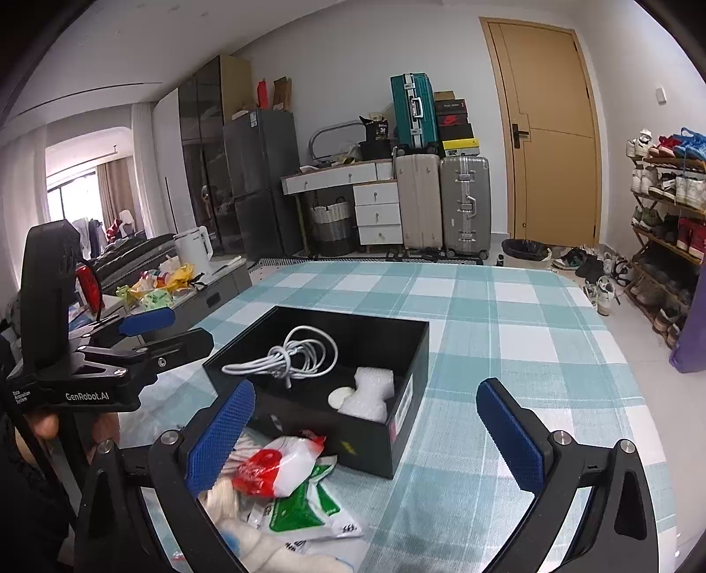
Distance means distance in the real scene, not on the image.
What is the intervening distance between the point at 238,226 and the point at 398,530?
2896 millimetres

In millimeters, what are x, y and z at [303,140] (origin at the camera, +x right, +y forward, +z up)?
(-597, 2200, 1575)

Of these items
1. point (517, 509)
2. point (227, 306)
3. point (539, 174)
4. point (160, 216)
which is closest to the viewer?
point (517, 509)

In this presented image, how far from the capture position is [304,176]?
6.422 feet

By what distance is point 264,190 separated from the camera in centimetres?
209.0

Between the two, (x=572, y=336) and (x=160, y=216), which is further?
(x=160, y=216)

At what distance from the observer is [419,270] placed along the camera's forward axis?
0.55 metres

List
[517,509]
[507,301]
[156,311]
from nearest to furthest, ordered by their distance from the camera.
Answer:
[517,509] → [156,311] → [507,301]

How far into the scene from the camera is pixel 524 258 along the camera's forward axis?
1038mm

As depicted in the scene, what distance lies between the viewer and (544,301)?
0.38 metres

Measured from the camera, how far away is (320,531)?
0.12 meters

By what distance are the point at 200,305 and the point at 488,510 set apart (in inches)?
42.30

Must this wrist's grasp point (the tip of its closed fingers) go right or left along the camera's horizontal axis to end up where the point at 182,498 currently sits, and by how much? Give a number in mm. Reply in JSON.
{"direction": "left", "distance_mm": 45}

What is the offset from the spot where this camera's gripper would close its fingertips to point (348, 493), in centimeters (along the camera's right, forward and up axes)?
(-1.4, 3.9, -10.5)

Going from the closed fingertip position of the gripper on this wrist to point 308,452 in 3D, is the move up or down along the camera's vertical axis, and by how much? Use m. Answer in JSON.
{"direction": "down", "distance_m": 0.062}

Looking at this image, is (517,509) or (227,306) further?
(227,306)

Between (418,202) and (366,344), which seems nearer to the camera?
(366,344)

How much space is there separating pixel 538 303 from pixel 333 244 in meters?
1.92

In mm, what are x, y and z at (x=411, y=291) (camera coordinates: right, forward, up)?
(79, 467, 25)

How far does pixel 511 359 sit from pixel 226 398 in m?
0.29

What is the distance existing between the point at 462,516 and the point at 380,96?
2.54 m

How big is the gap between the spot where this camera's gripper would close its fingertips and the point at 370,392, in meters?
0.11

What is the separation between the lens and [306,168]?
1923 millimetres

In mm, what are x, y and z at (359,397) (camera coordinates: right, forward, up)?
(-6, 229, -81)

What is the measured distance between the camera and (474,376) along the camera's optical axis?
265 millimetres

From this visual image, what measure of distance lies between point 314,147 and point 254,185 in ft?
2.15

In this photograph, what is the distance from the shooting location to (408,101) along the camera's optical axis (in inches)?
57.41
